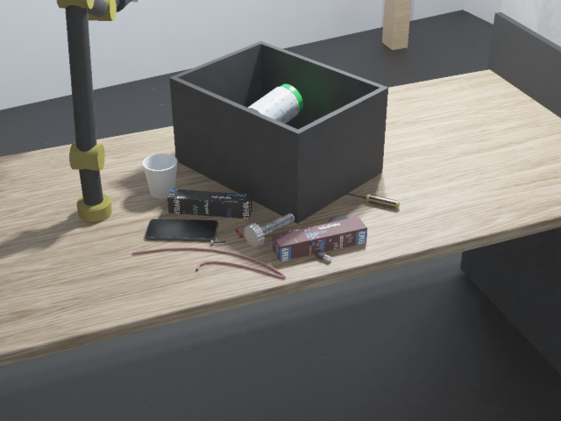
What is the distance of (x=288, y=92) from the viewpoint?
2.018 m

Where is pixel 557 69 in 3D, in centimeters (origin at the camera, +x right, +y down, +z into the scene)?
(72.3, -36.8, 228.0)

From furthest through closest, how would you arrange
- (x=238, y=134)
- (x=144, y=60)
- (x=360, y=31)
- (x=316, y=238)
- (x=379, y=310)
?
(x=360, y=31) → (x=144, y=60) → (x=379, y=310) → (x=238, y=134) → (x=316, y=238)

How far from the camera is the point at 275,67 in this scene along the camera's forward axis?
7.107ft

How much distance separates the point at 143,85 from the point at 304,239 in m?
2.629

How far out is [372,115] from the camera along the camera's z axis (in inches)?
76.65

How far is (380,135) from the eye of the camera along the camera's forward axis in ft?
6.581

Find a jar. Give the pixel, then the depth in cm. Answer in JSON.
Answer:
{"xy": [280, 103], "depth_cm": 199.7}

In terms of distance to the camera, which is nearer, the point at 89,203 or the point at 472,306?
the point at 89,203

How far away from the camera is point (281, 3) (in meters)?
4.463

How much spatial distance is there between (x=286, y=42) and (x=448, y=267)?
200.6 cm

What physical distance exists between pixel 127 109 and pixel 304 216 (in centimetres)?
228.7

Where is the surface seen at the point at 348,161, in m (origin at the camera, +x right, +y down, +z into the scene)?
(0.152, -0.109, 1.947)

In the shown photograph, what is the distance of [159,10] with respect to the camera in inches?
163.31

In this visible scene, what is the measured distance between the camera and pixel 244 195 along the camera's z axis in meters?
1.912

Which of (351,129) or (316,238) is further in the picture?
(351,129)

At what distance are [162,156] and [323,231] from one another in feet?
1.427

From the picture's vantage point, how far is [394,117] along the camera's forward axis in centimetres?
231.1

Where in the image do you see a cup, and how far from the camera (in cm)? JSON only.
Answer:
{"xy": [160, 174], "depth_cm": 193.0}
